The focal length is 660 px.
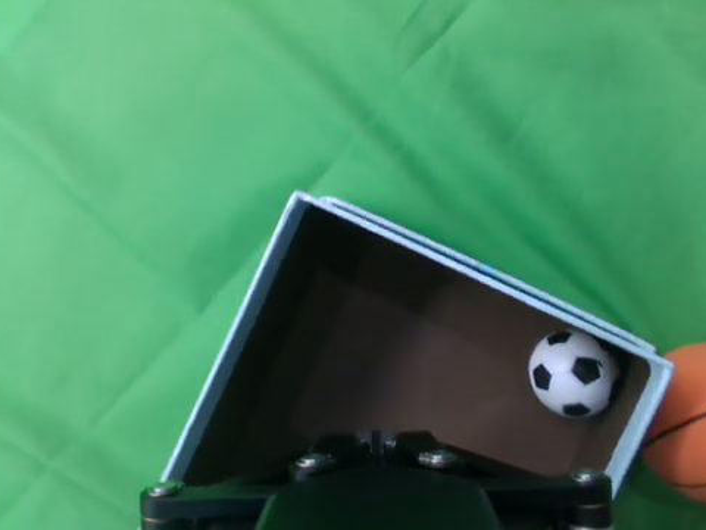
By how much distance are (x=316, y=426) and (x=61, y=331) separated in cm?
14.4

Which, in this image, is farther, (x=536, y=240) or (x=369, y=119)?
(x=369, y=119)

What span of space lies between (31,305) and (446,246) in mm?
218

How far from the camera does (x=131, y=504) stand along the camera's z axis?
340mm

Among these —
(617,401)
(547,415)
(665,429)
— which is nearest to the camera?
(665,429)

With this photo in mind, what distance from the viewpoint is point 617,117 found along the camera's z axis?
0.29 meters

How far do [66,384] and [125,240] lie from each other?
8.0 cm

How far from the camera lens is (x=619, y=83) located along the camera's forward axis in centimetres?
29.0

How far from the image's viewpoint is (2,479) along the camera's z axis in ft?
1.18

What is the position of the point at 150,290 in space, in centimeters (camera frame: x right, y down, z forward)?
(-10.1, 1.3, 34.1)

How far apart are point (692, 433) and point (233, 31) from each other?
10.67 inches

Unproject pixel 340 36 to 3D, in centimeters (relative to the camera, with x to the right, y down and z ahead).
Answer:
(-0.6, -11.0, 32.1)

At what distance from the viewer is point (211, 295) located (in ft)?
1.09

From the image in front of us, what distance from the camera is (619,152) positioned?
289mm

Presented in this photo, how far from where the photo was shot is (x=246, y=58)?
0.33 metres

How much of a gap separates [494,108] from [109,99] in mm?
196

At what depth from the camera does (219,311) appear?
0.33 metres

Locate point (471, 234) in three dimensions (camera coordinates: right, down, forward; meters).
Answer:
(0.054, -0.014, 0.303)

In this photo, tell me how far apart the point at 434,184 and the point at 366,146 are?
38 millimetres

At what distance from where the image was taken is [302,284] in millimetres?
317

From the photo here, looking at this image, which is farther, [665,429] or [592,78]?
[592,78]

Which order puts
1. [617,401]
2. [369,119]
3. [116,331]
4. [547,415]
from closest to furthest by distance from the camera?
[617,401] → [547,415] → [369,119] → [116,331]

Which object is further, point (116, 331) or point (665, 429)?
point (116, 331)
